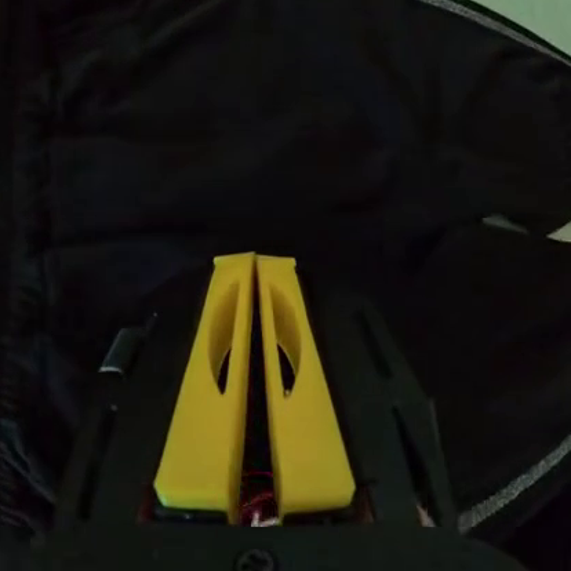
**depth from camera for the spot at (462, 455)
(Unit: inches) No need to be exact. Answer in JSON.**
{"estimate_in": 11}

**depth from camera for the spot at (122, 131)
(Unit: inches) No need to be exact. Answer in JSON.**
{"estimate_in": 9}

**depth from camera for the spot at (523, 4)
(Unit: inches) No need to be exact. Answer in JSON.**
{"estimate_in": 18}

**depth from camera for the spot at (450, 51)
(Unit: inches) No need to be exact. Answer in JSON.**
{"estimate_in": 14}

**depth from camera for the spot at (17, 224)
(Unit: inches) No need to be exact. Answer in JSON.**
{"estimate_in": 8}

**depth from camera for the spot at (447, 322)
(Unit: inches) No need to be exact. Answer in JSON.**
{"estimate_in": 11}

